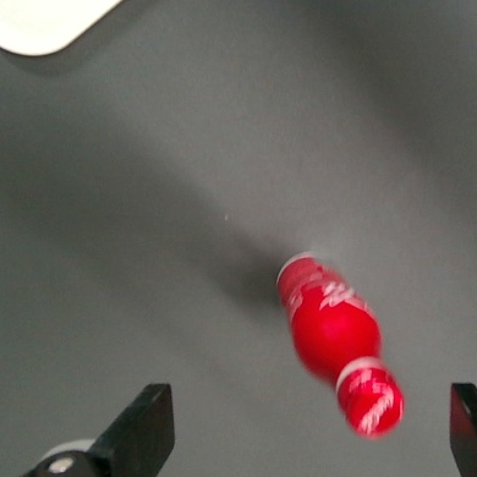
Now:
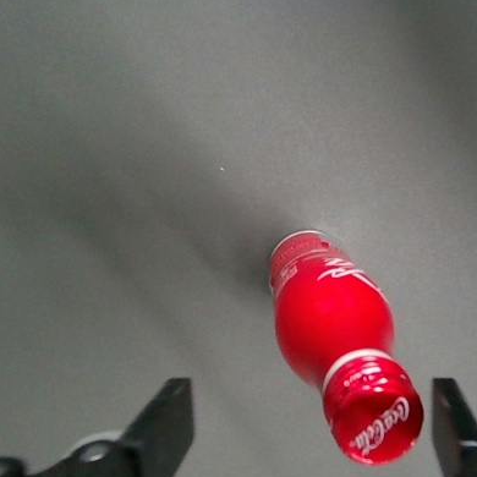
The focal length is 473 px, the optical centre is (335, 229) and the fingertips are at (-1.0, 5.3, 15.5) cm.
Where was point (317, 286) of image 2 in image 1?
[320, 314]
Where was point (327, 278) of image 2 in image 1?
[326, 307]
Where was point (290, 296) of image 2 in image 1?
[300, 322]
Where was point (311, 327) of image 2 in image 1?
[321, 344]
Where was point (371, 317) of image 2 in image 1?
[363, 334]
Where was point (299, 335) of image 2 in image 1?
[312, 352]
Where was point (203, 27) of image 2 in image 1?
[191, 106]
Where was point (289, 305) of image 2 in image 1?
[301, 329]
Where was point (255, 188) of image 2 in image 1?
[255, 228]
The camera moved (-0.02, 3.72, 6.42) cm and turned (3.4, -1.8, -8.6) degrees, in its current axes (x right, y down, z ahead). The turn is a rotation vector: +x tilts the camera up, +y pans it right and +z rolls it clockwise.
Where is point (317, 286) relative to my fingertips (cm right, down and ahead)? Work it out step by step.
Match in image 1: (320, 314)
Lens distortion: small
Corrected for the turn = (320, 314) rotated by (-3.4, 1.8, 8.6) degrees = (320, 341)
Disparity in y = 341 − 286 = 55 px
Pixels from centre = 341 − 229 = 112 px
Depth = (focal length × move down − pixels from centre × move ahead) / disparity = (473 × 3.72 − 112 × 6.42) / 55 = (1759.56 − 719.04) / 55 = 1040.52 / 55 = 18.9 cm
Right of the camera = (x − centre x) × depth / focal length = (317 − 335) × 18.9 / 473 = -0.7 cm
Down from the camera = (y − centre y) × depth / focal length = (286 − 229) × 18.9 / 473 = 2.3 cm
From the fingertips = (right, down, depth) − fingertips = (-0.7, 2.3, 18.9) − (-1.0, 5.3, 15.5) = (0.3, -3.0, 3.4) cm
Between the fingers? no
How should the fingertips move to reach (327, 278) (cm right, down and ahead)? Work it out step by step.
Match in image 1: (326, 307)
Lens distortion: small
Corrected for the turn = (326, 307) rotated by (-3.4, 1.8, 8.6) degrees = (327, 335)
Disparity in y = 335 − 278 = 57 px
Pixels from centre = 335 − 229 = 106 px
Depth = (focal length × move down − pixels from centre × move ahead) / disparity = (473 × 3.72 − 106 × 6.42) / 57 = (1759.56 − 680.52) / 57 = 1079.04 / 57 = 18.9 cm
Right of the camera = (x − centre x) × depth / focal length = (327 − 335) × 18.9 / 473 = -0.3 cm
Down from the camera = (y − centre y) × depth / focal length = (278 − 229) × 18.9 / 473 = 2.0 cm
From the fingertips = (right, down, depth) − fingertips = (-0.3, 2.0, 18.9) − (-1.0, 5.3, 15.5) = (0.7, -3.3, 3.4) cm
Between the fingers? no
